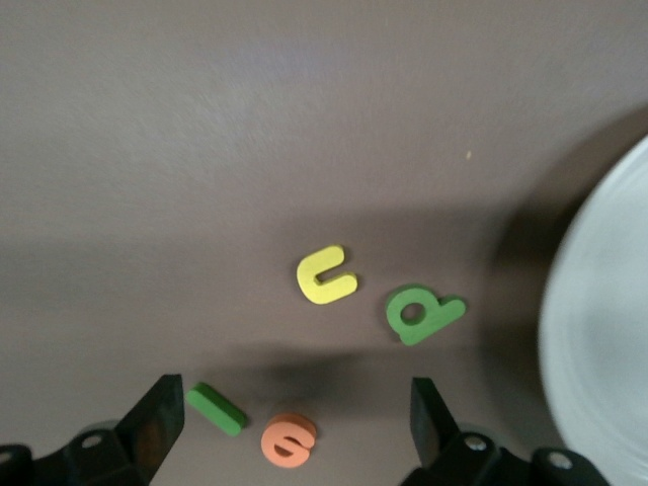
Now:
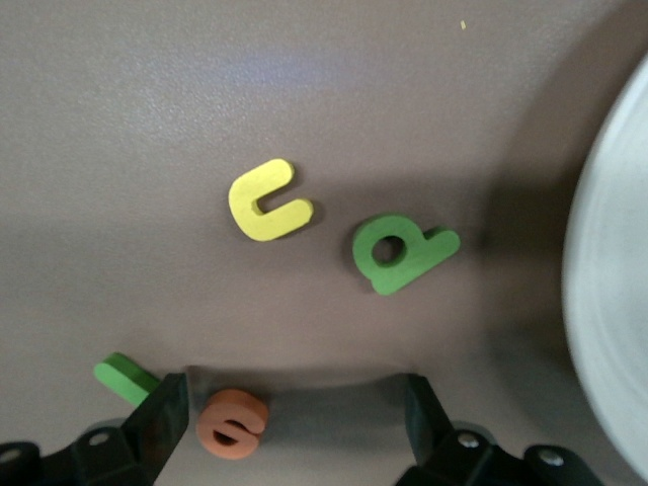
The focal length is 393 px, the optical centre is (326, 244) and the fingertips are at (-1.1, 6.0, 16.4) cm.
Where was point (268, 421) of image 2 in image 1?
[317, 437]
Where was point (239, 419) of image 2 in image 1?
[294, 436]
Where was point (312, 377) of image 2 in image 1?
[351, 404]
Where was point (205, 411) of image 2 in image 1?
[268, 429]
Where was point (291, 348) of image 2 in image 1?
[336, 382]
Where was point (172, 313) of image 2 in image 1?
[247, 353]
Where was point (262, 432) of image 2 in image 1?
[312, 447]
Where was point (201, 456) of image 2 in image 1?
[265, 465]
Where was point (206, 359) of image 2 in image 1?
[270, 388]
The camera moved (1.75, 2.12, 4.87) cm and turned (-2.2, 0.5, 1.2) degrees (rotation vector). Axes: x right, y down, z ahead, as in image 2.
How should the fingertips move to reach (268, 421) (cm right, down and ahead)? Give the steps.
Match in image 1: (317, 437)
Lens distortion: small
Corrected for the turn = (317, 437) rotated by (2.2, -0.5, -1.2) degrees = (318, 419)
Disparity in x = 318 - 268 = 50 px
Pixels from centre = 318 - 326 = -8 px
Depth = (focal length * move right - pixels from centre * move ahead) / disparity = (393 * 1.75 - (-8) * 4.87) / 50 = (687.75 - (-38.96)) / 50 = 726.71 / 50 = 14.5 cm
Right of the camera = (x - centre x) * depth / focal length = (268 - 326) * 14.5 / 393 = -2.1 cm
Down from the camera = (y - centre y) * depth / focal length = (421 - 244) * 14.5 / 393 = 6.5 cm
Offset = (right, down, depth) - fingertips = (-2.1, 6.5, 14.5) - (-1.1, 6.0, 16.4) = (-1.0, 0.5, -1.9) cm
If I closed now, would that point be between the fingertips? yes
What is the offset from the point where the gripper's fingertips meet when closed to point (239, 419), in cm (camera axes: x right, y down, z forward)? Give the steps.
Match in image 1: (294, 436)
Lens distortion: small
Corrected for the turn = (294, 436) rotated by (2.2, -0.5, -1.2) degrees = (295, 418)
Disparity in x = 295 - 239 = 56 px
Pixels from centre = 295 - 326 = -31 px
Depth = (focal length * move right - pixels from centre * move ahead) / disparity = (393 * 1.75 - (-31) * 4.87) / 56 = (687.75 - (-150.97)) / 56 = 838.72 / 56 = 15.0 cm
Right of the camera = (x - centre x) * depth / focal length = (239 - 326) * 15.0 / 393 = -3.3 cm
Down from the camera = (y - centre y) * depth / focal length = (419 - 244) * 15.0 / 393 = 6.7 cm
Offset = (right, down, depth) - fingertips = (-3.3, 6.7, 15.0) - (-1.1, 6.0, 16.4) = (-2.2, 0.7, -1.4) cm
If I closed now, would that point be between the fingertips? maybe
